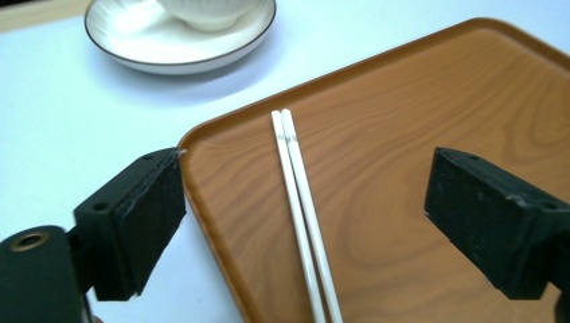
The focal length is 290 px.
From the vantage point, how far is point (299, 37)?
307 mm

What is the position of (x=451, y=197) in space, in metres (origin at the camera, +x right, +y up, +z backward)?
(0.049, -0.010, -0.085)

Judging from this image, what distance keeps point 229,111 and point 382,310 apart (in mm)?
183

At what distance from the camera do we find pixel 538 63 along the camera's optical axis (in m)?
0.298

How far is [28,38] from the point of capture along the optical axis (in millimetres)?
300

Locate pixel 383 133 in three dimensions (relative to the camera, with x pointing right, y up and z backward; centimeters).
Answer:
(7.9, 2.2, -23.4)

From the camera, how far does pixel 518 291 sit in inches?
2.62

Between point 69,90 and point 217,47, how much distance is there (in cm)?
13.7

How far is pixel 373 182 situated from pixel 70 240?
182 millimetres

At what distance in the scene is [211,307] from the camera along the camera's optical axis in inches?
6.50

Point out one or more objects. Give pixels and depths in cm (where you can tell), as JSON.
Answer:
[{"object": "tray", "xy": [403, 121], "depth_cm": 24.2}, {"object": "chopsticks", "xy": [300, 202], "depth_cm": 19.8}, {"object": "plate", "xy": [167, 46], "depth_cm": 28.6}, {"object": "bowl", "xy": [207, 12]}]

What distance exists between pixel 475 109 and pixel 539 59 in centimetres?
12.3

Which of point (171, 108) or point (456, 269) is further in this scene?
point (171, 108)

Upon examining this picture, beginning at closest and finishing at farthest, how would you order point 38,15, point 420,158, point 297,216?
1. point 297,216
2. point 420,158
3. point 38,15

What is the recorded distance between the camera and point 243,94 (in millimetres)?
258

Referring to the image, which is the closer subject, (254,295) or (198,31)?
(254,295)

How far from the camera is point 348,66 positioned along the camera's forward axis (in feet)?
0.865

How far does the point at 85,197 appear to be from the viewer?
195mm
